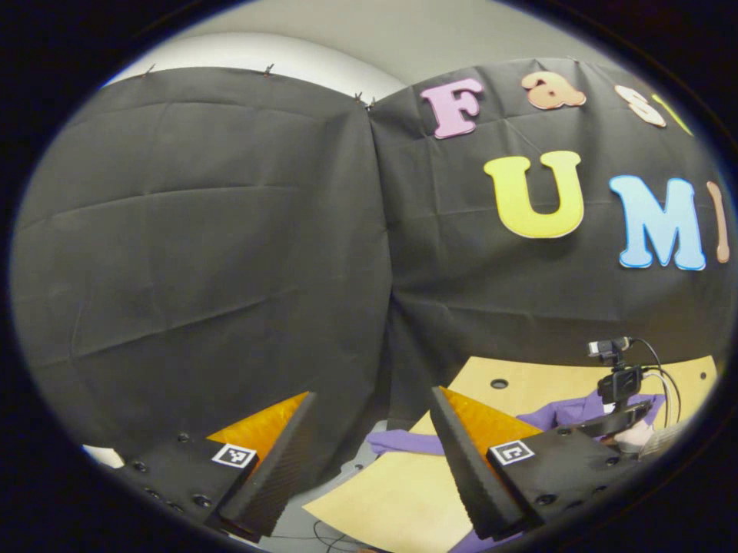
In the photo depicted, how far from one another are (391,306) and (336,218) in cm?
59.5

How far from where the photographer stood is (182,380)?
59.4 centimetres

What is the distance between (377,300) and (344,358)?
368 millimetres

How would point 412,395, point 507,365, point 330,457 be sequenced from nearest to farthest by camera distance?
point 507,365 → point 330,457 → point 412,395

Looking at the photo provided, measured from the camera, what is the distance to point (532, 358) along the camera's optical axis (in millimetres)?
764

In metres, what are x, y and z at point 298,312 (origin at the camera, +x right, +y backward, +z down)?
(-0.282, -0.947, 0.162)

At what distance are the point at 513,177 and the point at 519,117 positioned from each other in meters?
0.358

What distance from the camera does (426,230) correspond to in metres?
1.132

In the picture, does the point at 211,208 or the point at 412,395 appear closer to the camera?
the point at 211,208

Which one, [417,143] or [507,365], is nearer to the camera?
[507,365]

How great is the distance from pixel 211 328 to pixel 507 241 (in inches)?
45.09

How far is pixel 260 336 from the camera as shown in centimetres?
82.8

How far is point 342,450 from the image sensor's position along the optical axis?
3.339 ft

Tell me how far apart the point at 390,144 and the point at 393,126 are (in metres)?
0.147

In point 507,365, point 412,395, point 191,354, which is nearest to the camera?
point 191,354

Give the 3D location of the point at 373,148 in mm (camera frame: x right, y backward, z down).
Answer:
(21, -1284, -866)

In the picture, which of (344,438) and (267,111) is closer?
(267,111)

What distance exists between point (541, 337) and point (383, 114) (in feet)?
5.229

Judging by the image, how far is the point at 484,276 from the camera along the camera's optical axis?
923mm

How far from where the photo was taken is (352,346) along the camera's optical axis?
1.116 m

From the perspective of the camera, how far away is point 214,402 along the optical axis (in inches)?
25.92

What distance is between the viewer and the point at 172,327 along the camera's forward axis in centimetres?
60.4

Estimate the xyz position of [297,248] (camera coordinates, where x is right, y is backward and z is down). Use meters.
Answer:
(-0.290, -0.957, -0.129)
